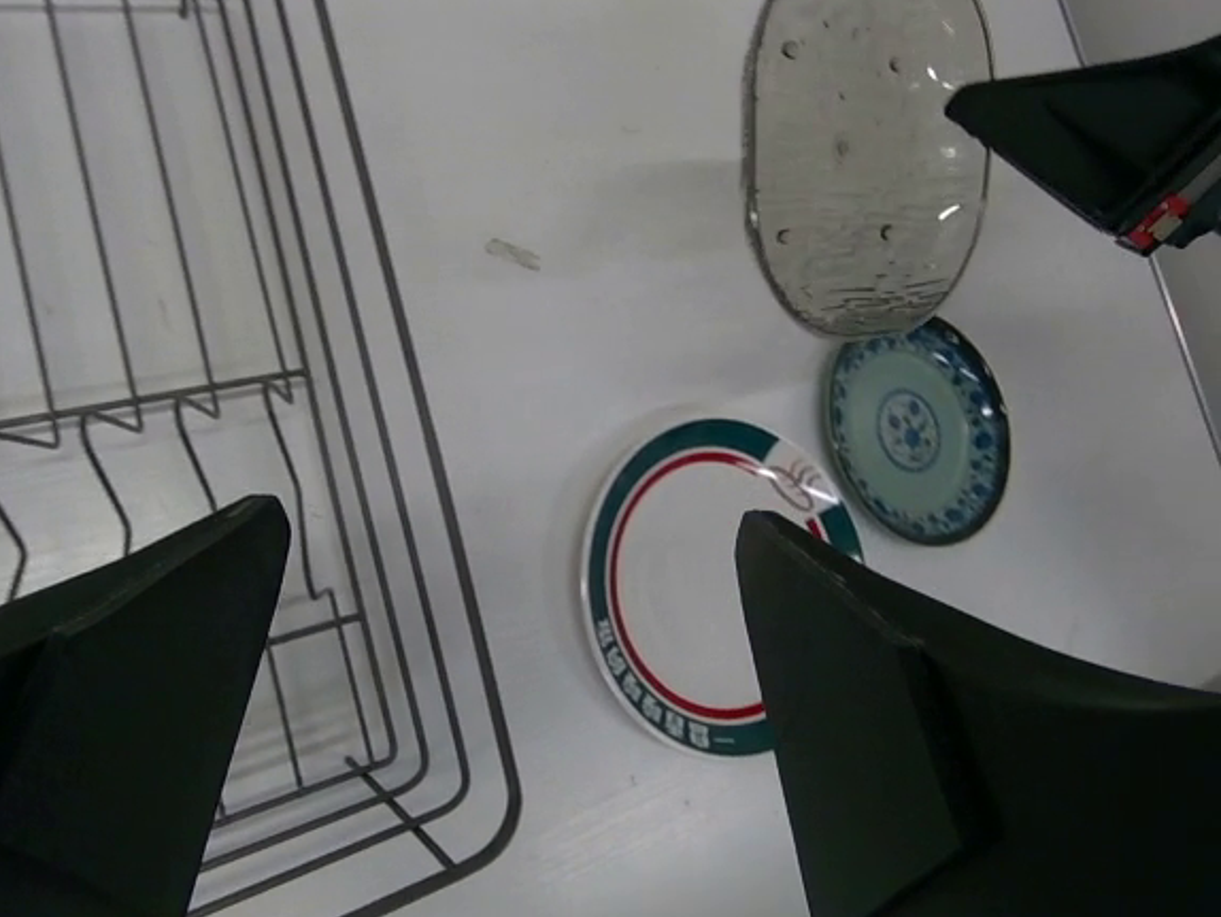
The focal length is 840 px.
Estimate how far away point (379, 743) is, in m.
0.371
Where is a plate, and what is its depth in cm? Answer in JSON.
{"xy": [660, 584], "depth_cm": 43.9}
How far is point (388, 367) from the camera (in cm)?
40.6
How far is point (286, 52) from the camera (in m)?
0.415
